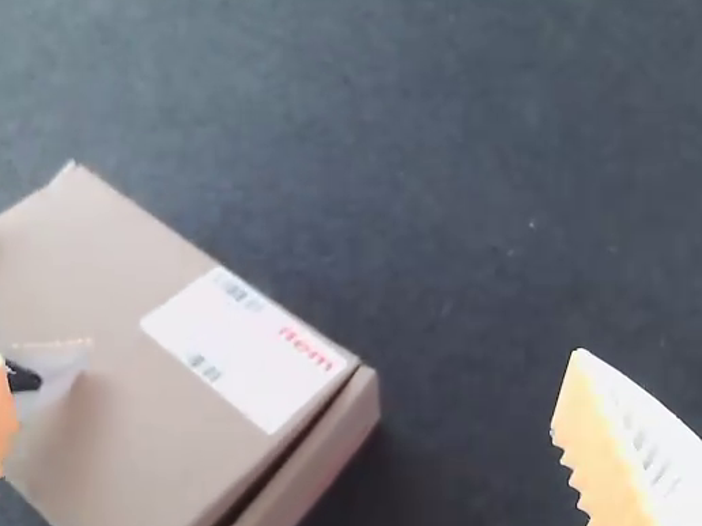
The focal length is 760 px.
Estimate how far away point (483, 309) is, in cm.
37.5
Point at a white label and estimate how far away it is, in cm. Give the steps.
Position in the image: (222, 329)
Endpoints: (209, 384), (275, 305)
Apparent span = √((275 - 209)² + (384 - 305)²) = 103 px
Actual span ≈ 4.0 cm
Depth = focal length × actual span / apparent span = 760 × 4.0 / 103 = 29.5 cm
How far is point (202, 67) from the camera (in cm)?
47.7
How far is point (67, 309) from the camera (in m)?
0.305
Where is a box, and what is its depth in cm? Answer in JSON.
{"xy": [214, 415], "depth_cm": 27.7}
